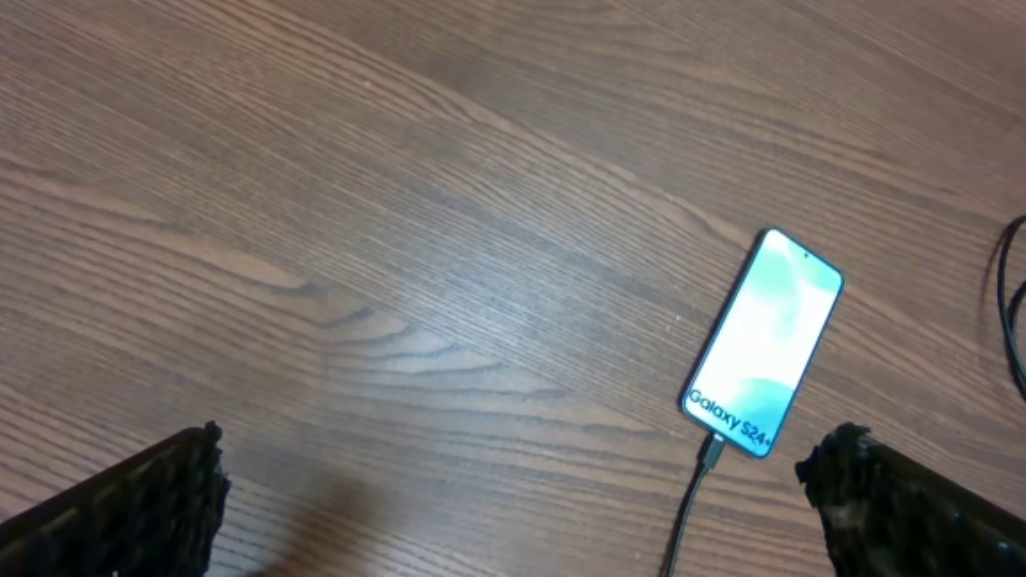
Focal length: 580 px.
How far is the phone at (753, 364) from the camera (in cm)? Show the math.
Real size ≈ 15.4 cm
Edges: (721, 434), (807, 250)
Size in pixels = sqrt((807 - 721)^2 + (434 - 250)^2) = 203 px
Depth = focal length * real size / size in pixels = 580 * 15.4 / 203 = 44.0 cm
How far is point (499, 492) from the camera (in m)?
0.373
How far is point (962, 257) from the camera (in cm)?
47.9
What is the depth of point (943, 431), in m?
0.449
